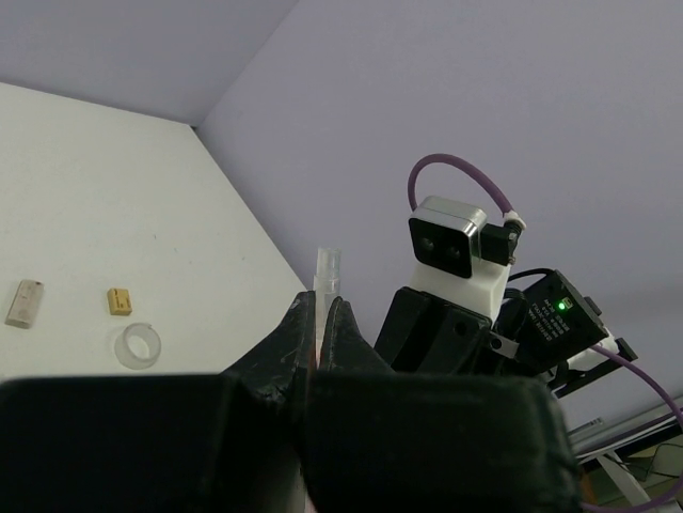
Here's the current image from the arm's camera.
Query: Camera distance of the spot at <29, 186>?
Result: Somewhere near 52.7 centimetres.
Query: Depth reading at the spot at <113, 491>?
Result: I'd say 2.9 centimetres.
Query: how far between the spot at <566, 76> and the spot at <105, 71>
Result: It's about 76.6 centimetres.
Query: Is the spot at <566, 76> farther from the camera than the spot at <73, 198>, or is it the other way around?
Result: The spot at <566, 76> is deeper.
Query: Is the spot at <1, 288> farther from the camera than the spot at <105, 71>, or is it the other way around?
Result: the spot at <105, 71>
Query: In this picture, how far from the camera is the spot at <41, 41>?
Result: Estimated at 59.4 centimetres.
